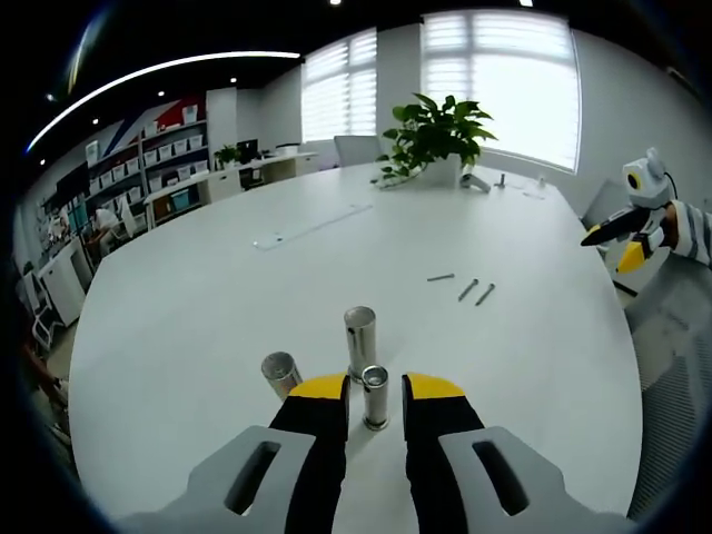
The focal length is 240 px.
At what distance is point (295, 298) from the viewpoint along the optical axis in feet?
0.854

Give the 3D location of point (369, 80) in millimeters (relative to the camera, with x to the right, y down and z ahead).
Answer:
(-25, -2602, 2435)

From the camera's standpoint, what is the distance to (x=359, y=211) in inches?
20.54

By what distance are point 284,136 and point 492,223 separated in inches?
191.73

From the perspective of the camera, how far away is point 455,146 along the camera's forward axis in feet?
2.310

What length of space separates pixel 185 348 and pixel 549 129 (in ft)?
8.741

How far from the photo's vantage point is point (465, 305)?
247mm

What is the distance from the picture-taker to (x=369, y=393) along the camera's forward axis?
110 mm

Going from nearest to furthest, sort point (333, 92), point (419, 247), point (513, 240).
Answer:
point (419, 247) → point (513, 240) → point (333, 92)

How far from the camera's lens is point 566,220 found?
22.29 inches

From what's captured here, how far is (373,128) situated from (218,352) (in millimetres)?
3295

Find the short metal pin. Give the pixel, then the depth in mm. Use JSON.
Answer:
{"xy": [375, 411], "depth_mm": 123}

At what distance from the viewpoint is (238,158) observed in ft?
8.424

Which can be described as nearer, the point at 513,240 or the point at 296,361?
the point at 296,361

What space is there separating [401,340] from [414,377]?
0.113 m

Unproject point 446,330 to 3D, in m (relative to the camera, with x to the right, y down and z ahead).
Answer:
(0.073, 0.057, 0.217)

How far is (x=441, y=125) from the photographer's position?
67.7cm

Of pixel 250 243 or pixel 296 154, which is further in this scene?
pixel 296 154
